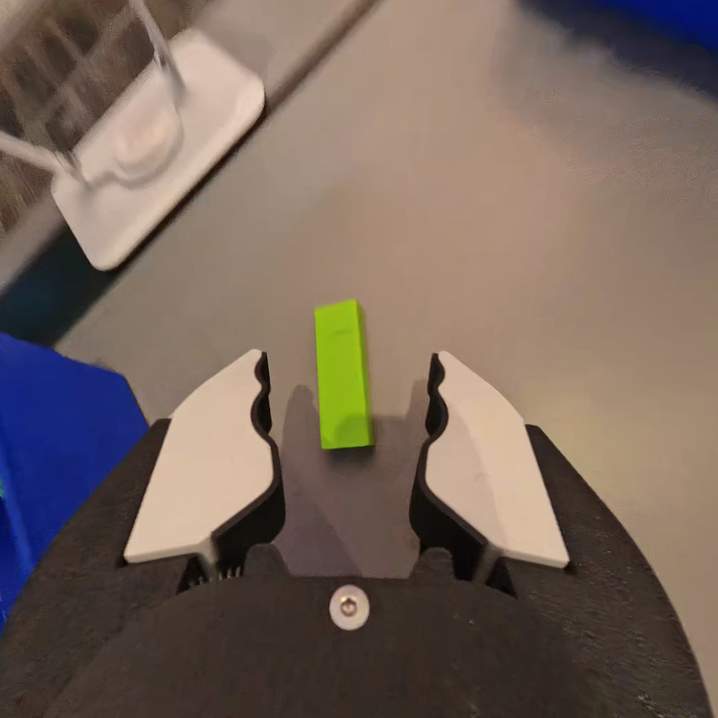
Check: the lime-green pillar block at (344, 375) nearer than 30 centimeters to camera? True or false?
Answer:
True.
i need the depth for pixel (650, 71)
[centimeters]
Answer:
20.8 centimeters.
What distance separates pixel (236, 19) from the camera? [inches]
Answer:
13.5 inches.
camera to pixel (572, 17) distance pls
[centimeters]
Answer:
23.2 centimeters.
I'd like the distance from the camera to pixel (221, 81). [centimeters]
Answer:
31.9 centimeters.
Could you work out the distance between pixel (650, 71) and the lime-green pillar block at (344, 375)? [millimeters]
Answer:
254 millimeters.
